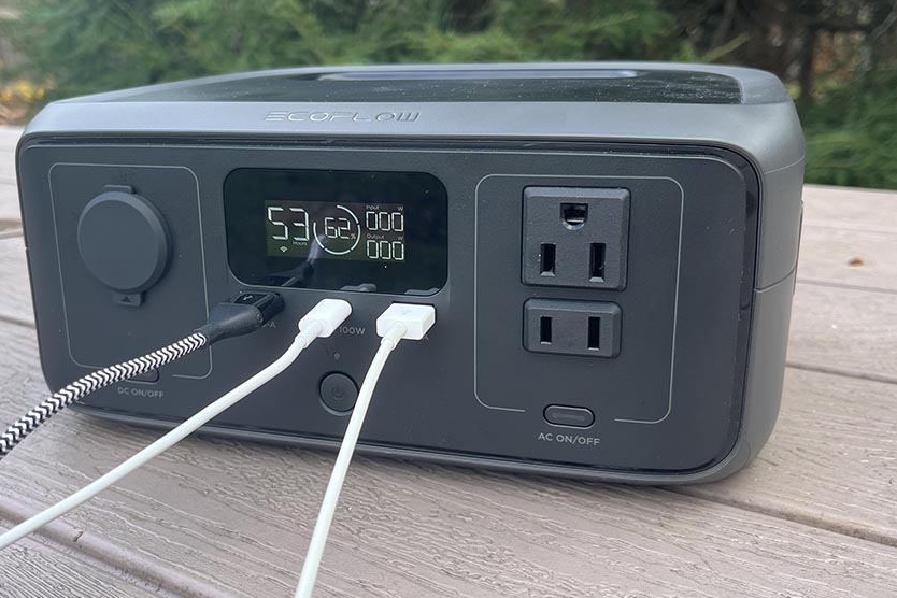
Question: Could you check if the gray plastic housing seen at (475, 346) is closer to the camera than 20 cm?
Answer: No.

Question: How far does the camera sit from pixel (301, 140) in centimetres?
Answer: Roughly 45 cm.

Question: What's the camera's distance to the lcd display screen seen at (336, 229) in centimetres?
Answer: Roughly 46 cm.

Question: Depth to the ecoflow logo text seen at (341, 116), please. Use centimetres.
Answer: Roughly 45 cm.

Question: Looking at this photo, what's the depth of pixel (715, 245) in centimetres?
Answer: Roughly 42 cm.

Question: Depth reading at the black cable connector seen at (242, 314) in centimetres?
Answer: Roughly 46 cm.

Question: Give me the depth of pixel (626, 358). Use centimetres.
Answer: Roughly 44 cm.

